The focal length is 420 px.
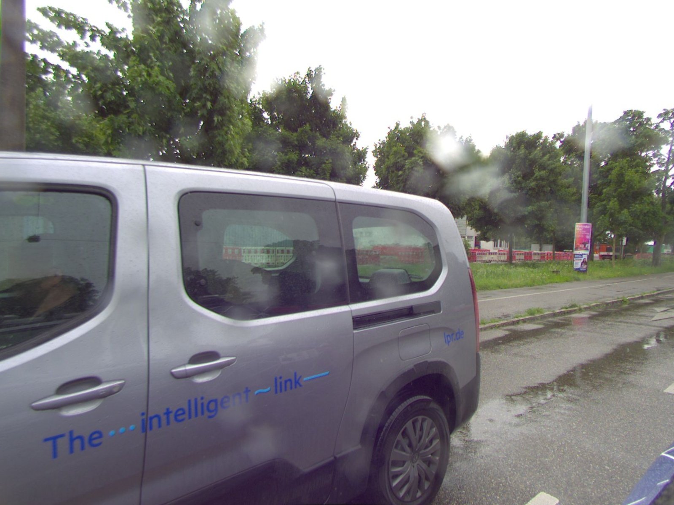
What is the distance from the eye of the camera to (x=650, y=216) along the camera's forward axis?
101 ft

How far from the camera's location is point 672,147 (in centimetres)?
3242

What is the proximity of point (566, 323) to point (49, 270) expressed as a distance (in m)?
9.62

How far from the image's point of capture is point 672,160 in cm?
3282

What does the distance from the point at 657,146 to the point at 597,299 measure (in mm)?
26781

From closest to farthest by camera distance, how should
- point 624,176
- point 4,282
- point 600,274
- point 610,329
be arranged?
1. point 4,282
2. point 610,329
3. point 600,274
4. point 624,176

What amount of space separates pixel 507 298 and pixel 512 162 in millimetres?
23258

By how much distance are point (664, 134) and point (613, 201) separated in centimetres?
1026

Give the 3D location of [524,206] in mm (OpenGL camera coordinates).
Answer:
(14290, 3389, -31755)

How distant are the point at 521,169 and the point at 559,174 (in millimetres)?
2702

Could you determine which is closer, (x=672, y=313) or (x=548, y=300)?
(x=672, y=313)

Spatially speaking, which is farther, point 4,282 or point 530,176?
point 530,176

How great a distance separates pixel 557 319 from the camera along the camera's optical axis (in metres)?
9.23

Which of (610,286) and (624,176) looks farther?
(624,176)

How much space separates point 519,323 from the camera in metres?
8.71

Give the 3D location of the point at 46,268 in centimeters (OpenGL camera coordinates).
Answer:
(-89, -5, -129)

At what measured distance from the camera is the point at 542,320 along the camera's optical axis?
9336 mm

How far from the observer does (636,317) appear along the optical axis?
32.3ft

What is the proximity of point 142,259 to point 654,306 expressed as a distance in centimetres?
1418

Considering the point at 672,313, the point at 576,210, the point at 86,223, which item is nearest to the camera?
the point at 86,223

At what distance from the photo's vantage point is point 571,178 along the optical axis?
1235 inches

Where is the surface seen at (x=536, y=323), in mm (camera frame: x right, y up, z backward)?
(4467, -1530, -9371)

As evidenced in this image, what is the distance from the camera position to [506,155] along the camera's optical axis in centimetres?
3248
